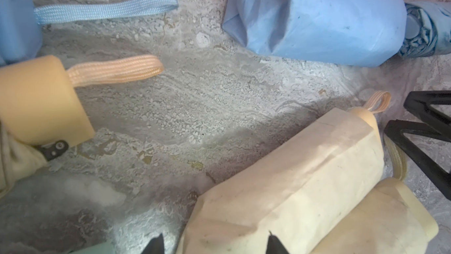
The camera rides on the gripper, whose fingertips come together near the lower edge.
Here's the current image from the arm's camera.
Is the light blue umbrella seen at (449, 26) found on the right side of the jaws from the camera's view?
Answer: Yes.
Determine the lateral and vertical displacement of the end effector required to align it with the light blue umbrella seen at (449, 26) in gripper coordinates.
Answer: The gripper should go 0.215m to the right and 0.069m up.
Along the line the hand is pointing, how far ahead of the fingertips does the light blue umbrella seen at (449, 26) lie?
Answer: I'd say 0.156m.
